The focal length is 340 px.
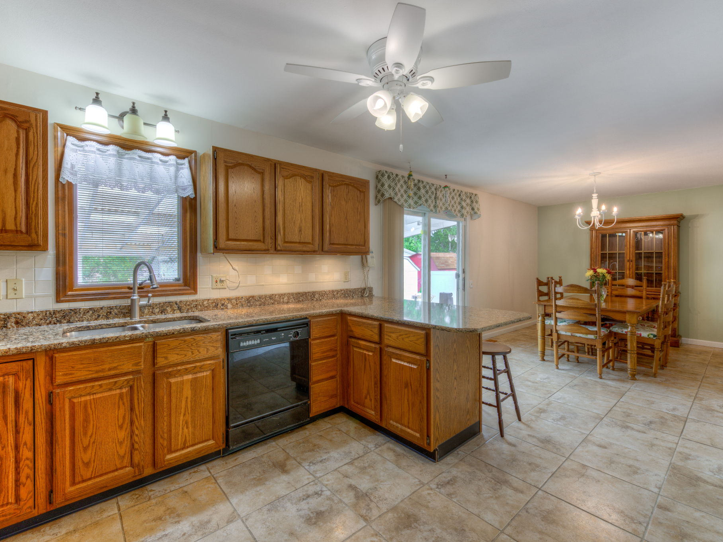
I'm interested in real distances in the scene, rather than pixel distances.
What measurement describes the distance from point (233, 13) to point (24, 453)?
221 centimetres

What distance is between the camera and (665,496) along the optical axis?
68.7 inches

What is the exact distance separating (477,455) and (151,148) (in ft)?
9.81

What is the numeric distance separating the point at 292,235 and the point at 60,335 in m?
1.54

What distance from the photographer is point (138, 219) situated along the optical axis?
2402 millimetres

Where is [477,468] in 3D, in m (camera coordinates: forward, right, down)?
(2.02, 0.70, 1.19)

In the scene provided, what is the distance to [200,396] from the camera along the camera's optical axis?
6.70 ft

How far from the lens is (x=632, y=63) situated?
6.11 feet

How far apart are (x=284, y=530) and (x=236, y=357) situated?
38.5 inches

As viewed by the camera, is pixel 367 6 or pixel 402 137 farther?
pixel 402 137

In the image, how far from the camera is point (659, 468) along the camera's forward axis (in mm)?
1973

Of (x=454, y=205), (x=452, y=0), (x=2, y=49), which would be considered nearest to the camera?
(x=452, y=0)

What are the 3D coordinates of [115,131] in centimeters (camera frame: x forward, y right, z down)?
(227, -161, -92)

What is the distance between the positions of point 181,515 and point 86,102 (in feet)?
8.15

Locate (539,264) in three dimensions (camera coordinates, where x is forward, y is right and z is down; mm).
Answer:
(6426, 3439, -126)

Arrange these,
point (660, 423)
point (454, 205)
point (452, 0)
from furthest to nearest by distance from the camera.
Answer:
point (454, 205) → point (660, 423) → point (452, 0)

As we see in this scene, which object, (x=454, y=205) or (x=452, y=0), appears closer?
(x=452, y=0)

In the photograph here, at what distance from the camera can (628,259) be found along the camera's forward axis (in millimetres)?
5231

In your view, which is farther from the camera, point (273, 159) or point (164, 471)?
point (273, 159)

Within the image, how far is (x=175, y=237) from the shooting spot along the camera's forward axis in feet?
8.35

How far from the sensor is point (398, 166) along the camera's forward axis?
3899 mm

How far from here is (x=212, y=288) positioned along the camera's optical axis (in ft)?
8.77

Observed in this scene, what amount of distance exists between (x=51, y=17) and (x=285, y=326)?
1.96 m
